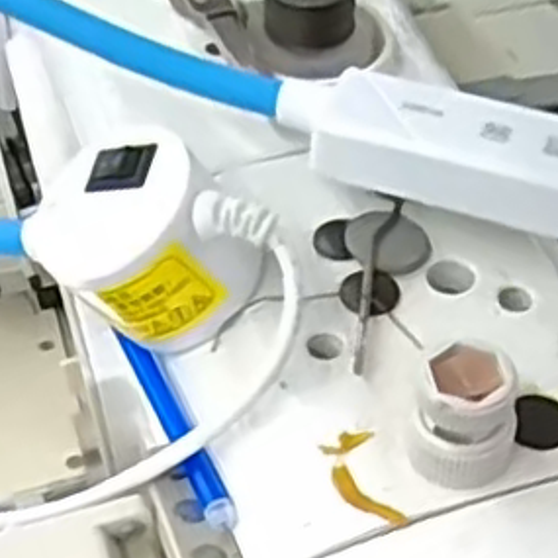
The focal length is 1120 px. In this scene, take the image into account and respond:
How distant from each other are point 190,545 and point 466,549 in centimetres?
5.0

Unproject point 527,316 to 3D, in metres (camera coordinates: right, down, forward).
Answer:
(0.050, 0.007, 0.224)

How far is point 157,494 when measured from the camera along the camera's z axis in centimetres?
21.0

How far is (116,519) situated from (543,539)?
7.6 cm

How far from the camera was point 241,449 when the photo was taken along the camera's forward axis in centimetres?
21.3

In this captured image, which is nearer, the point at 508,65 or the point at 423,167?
the point at 423,167

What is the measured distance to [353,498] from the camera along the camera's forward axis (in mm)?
196

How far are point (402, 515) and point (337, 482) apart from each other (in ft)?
0.045

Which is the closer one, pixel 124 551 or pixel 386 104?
pixel 124 551

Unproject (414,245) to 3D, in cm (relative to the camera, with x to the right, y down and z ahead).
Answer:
(2.9, -0.7, 23.8)

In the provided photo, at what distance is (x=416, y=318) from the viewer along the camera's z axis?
0.226m

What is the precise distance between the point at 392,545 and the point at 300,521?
0.056 ft

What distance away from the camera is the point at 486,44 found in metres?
0.731

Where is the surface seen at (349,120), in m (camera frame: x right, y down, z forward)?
(0.015, -0.032, 0.234)

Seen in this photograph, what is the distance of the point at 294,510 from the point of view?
0.199 meters

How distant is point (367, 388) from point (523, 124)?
0.213 feet

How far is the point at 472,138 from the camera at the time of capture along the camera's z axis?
22.8cm

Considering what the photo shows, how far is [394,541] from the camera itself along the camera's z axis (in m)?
0.190

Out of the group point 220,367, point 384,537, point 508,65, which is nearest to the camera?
point 384,537

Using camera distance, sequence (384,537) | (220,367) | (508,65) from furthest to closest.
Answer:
1. (508,65)
2. (220,367)
3. (384,537)

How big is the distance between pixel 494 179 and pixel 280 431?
0.216ft

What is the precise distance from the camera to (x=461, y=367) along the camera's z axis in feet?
0.626

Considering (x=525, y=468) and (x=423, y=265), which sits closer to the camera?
(x=525, y=468)
